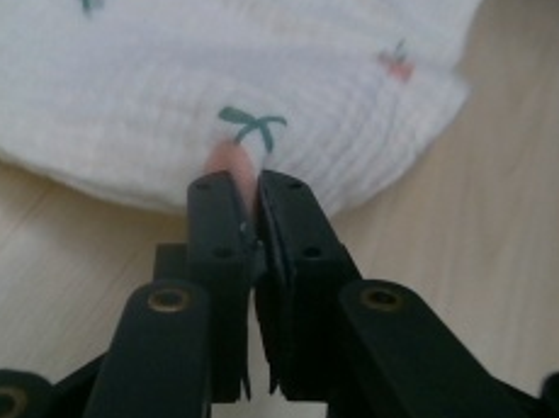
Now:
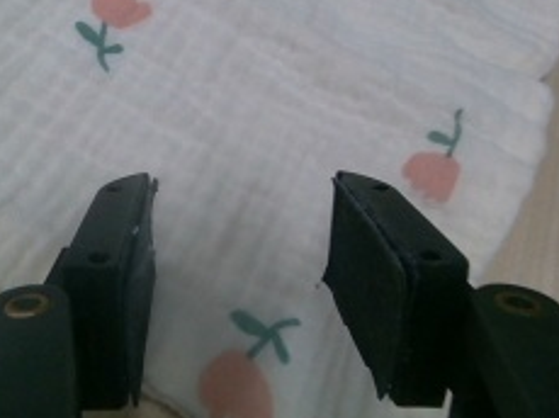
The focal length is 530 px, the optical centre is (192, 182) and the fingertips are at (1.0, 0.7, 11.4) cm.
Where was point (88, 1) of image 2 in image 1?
out of view
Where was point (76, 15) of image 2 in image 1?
out of view
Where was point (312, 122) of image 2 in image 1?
[264, 76]
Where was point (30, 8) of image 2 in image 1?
out of view
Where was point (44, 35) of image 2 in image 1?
out of view
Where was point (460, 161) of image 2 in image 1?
[379, 120]
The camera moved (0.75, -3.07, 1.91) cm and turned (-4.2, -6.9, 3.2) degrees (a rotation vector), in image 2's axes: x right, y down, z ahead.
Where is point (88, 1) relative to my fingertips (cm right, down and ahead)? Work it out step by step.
Same point in image 1: out of view, so can't triangulate
Depth ≈ 14.4 cm
Right of the camera = (x − centre x) × depth / focal length = (88 − 192) × 14.4 / 530 = -2.8 cm
Down from the camera = (y − centre y) × depth / focal length = (1 − 182) × 14.4 / 530 = -4.9 cm
From the fingertips = (right, down, depth) − fingertips = (-2.8, -4.9, 14.4) − (1.0, 0.7, 11.4) = (-3.8, -5.6, 3.0) cm
Between the fingers? no
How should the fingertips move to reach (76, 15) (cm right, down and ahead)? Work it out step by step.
Same point in image 1: out of view, so can't triangulate
Depth ≈ 14.1 cm
Right of the camera = (x − centre x) × depth / focal length = (76 − 192) × 14.1 / 530 = -3.1 cm
Down from the camera = (y − centre y) × depth / focal length = (15 − 182) × 14.1 / 530 = -4.4 cm
From the fingertips = (right, down, depth) − fingertips = (-3.1, -4.4, 14.1) − (1.0, 0.7, 11.4) = (-4.1, -5.1, 2.7) cm
Between the fingers? no
